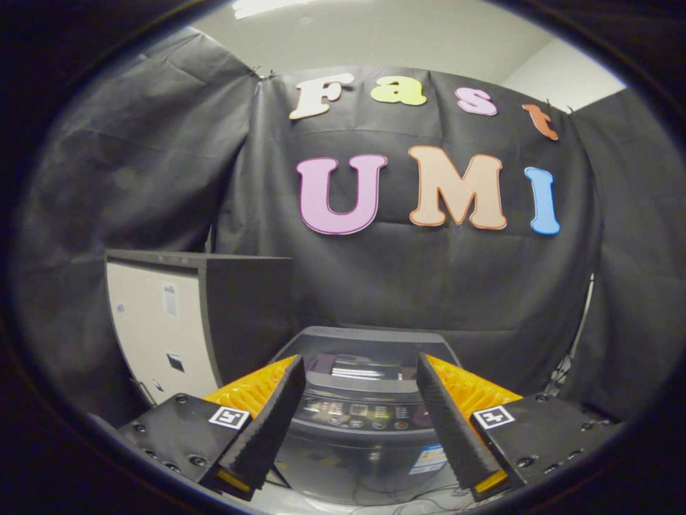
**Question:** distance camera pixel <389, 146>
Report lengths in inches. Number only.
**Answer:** 26.6

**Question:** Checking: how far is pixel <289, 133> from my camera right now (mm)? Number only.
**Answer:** 755

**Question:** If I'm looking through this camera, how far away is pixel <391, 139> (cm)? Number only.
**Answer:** 67.4

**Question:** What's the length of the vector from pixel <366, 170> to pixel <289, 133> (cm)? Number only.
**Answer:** 37.0

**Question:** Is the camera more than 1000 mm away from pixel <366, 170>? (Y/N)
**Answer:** N

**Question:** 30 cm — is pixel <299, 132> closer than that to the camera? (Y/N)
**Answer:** N

